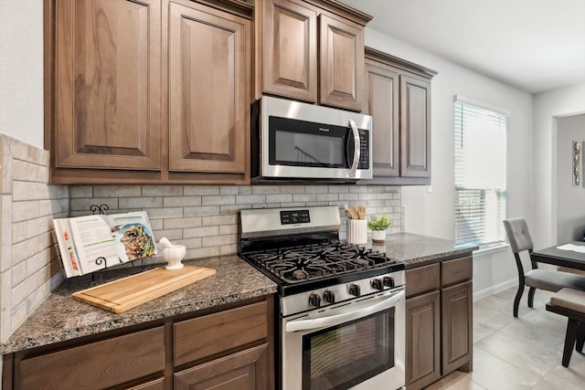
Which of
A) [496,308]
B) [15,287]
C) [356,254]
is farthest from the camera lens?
[496,308]

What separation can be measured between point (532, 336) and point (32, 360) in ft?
11.5

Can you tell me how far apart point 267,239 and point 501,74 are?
362 cm

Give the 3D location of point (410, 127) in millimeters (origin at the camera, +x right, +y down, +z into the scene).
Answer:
(937, -536, 2254)

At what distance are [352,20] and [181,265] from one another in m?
1.82

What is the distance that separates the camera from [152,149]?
1.31m

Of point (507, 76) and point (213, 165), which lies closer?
point (213, 165)

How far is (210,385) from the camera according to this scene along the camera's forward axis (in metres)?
1.14

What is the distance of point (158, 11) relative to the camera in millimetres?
1314

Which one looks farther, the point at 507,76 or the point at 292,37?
the point at 507,76

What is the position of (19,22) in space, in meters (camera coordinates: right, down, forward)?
(-0.90, -0.57, 0.94)

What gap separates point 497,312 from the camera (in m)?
3.08

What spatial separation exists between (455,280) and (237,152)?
1.68 metres

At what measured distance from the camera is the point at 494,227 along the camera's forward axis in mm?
3676

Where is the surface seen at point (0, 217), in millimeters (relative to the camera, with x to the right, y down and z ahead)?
(-806, 63, 786)

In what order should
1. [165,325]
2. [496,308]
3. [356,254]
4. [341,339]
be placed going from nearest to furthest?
[165,325]
[341,339]
[356,254]
[496,308]

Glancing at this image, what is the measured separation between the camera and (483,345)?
96.1 inches

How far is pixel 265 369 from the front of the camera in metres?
1.26

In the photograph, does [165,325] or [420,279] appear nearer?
[165,325]

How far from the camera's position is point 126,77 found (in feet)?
4.11

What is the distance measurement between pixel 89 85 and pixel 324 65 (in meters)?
1.23

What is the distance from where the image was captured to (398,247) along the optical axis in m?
2.02

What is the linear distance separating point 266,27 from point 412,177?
1.53m
